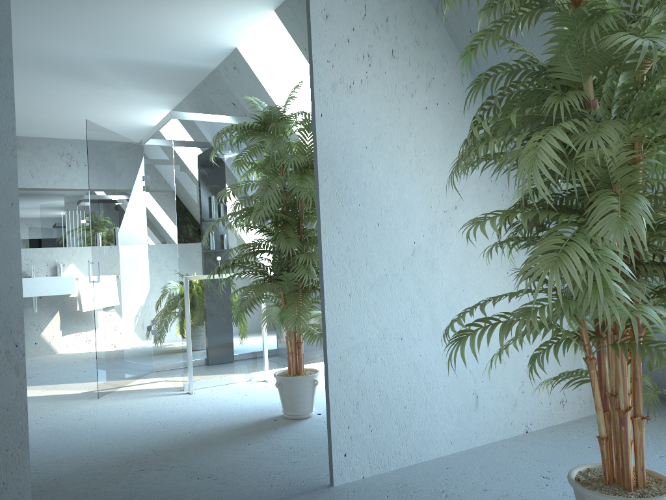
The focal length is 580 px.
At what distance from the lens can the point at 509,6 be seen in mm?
1515

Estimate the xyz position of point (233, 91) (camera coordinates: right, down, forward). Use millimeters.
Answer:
(-386, -616, 2244)

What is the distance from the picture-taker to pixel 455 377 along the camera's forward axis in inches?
107

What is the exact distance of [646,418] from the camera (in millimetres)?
1620

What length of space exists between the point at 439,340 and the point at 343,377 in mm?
536

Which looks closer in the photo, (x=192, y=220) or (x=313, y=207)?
(x=192, y=220)

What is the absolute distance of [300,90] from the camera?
7.83 feet

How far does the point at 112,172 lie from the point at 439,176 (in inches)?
57.5

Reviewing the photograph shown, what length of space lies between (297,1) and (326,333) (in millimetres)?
1383

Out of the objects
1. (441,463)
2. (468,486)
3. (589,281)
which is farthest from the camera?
(441,463)

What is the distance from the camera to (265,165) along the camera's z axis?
2298mm

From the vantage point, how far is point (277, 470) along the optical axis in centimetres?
228

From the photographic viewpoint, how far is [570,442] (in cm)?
277

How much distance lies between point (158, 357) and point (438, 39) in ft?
6.29

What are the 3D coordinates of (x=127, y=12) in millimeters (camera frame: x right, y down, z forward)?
(-734, -845, 2055)

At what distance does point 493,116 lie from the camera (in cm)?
159

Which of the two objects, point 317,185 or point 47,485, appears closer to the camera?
point 47,485

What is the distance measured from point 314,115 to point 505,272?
1.27 meters

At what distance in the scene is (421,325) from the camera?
104 inches

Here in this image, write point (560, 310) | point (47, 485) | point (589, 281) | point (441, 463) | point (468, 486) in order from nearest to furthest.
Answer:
1. point (589, 281)
2. point (560, 310)
3. point (47, 485)
4. point (468, 486)
5. point (441, 463)

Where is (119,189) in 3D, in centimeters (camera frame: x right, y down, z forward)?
(-75, -21, 202)

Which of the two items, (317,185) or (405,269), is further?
(405,269)

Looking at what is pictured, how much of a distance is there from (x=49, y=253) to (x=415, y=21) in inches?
73.6
